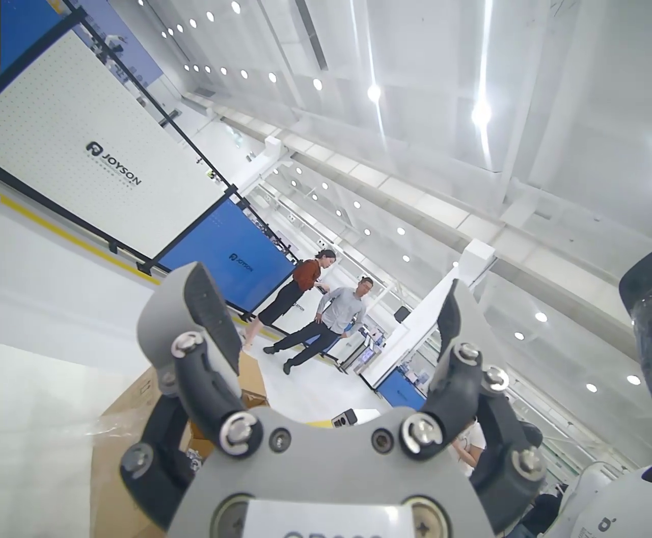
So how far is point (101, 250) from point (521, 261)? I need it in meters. 6.60 m
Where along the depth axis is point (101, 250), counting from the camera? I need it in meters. 1.90 m
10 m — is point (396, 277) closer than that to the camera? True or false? true
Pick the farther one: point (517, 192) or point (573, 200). point (517, 192)
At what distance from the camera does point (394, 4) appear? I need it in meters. 4.30 m
